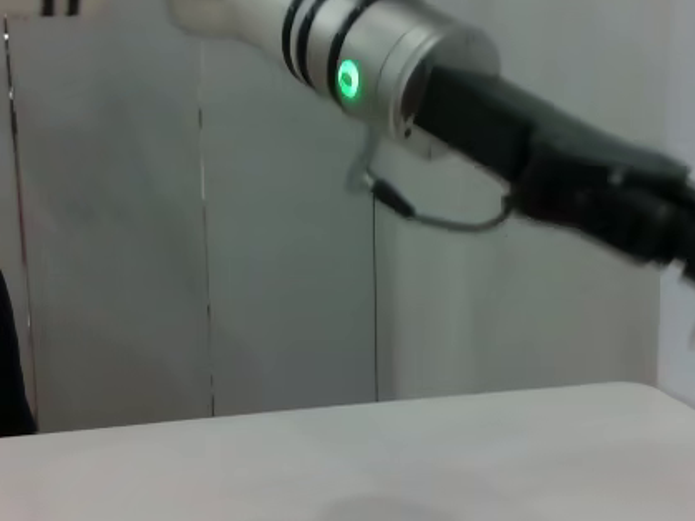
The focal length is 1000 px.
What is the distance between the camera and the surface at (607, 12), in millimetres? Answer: 1037 mm
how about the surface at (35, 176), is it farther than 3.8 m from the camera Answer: no
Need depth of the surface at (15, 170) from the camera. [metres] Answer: 1.96 m
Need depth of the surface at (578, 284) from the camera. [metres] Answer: 1.23 m
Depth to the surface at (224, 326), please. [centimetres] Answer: 213 cm
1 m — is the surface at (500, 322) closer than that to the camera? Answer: no
